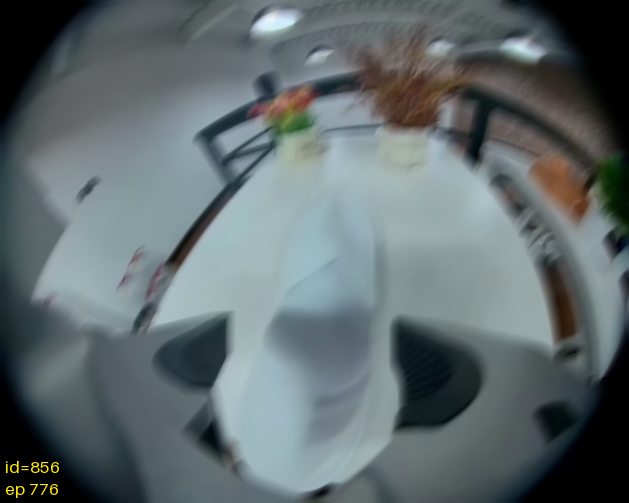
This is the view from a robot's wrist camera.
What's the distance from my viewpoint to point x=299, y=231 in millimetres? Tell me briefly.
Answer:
Roughly 195 millimetres from the viewpoint.
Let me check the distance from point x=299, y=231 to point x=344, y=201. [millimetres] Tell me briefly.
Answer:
69 millimetres
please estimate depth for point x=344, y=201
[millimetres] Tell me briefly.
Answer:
Depth: 168 millimetres.
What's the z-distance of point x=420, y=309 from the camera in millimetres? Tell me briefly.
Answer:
Looks like 116 millimetres.
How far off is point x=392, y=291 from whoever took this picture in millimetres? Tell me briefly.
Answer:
Approximately 133 millimetres.
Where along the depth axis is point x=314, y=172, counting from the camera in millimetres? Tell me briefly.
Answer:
About 314 millimetres from the camera.
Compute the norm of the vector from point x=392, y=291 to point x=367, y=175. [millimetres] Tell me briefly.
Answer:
Approximately 225 millimetres.
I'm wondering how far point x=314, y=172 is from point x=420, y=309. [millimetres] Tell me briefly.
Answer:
Just about 321 millimetres.
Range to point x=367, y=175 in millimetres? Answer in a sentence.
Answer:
I'd estimate 260 millimetres.
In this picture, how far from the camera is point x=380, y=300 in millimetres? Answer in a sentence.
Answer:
I'd estimate 132 millimetres.
